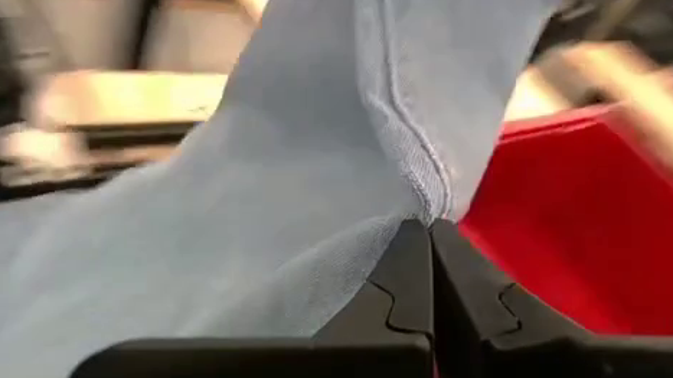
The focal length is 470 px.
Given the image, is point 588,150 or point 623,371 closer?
point 623,371

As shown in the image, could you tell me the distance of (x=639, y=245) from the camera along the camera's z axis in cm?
57.4

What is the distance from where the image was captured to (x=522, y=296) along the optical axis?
0.068 m

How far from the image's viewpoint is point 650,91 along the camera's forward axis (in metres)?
1.931

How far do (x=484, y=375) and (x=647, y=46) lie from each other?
3130 mm

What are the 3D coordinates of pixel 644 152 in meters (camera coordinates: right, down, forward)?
(0.387, -0.045, 0.546)

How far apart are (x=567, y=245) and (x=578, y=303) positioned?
82 millimetres

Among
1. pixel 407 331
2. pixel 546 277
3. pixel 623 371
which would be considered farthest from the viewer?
pixel 546 277

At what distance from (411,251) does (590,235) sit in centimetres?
63.9

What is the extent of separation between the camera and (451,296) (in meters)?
0.076

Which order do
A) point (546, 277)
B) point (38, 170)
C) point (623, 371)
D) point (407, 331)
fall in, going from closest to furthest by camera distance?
point (623, 371)
point (407, 331)
point (38, 170)
point (546, 277)

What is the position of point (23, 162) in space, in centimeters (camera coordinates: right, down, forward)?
(-28.4, -2.5, 45.0)

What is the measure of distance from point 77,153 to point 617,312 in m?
0.686

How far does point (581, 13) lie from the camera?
2.582 metres

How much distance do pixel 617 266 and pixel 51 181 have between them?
66.8 cm

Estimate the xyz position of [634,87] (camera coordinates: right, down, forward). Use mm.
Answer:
(1287, -437, 1867)

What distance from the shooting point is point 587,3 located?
257.1 cm

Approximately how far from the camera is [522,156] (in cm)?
48.3

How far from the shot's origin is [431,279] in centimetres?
7.6

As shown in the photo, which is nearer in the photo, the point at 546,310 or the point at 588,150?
the point at 546,310

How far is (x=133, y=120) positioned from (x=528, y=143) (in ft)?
1.408

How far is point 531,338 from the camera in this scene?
5.6 centimetres

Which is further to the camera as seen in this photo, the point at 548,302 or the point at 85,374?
the point at 548,302
